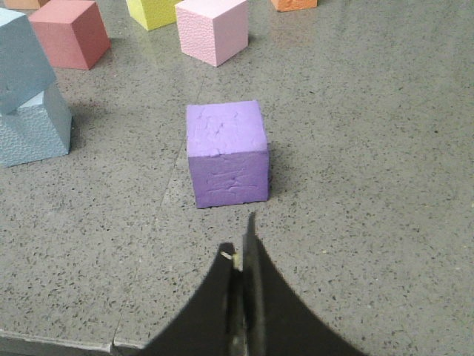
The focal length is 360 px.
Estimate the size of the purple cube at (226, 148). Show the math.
Actual size ≈ 8.1 cm
Edges: (222, 104), (233, 204)
Size in the image = √((233 − 222)² + (204 − 104)²) = 101 px
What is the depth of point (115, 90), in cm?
42.0
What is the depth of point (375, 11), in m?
0.520
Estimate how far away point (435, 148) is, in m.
0.329
